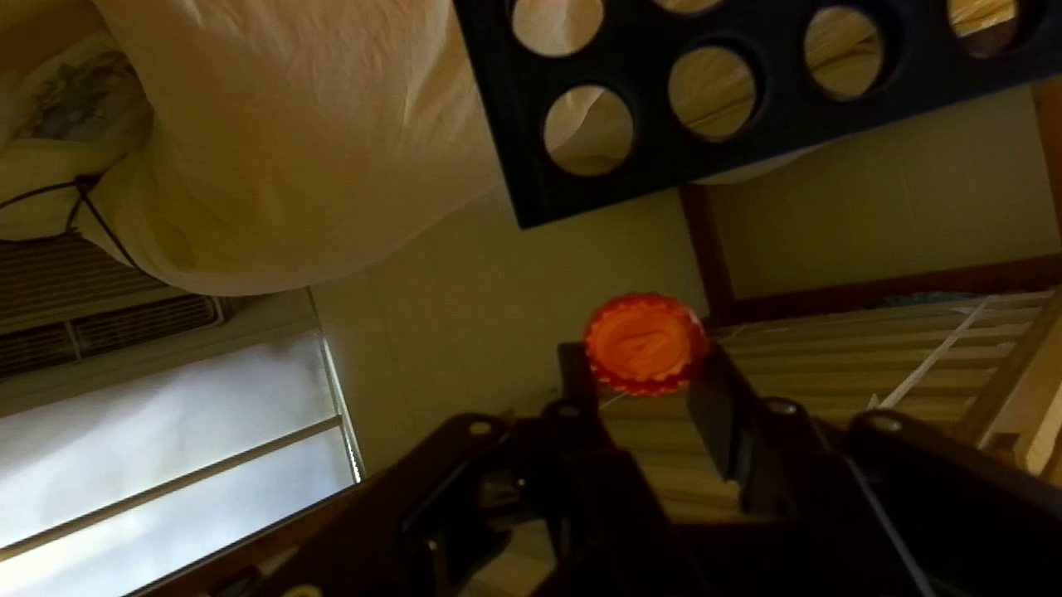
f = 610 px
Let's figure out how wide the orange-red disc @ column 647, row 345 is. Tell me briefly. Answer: The orange-red disc @ column 647, row 345: about 31 mm.
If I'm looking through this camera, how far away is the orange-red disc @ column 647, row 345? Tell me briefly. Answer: Somewhere near 156 mm.
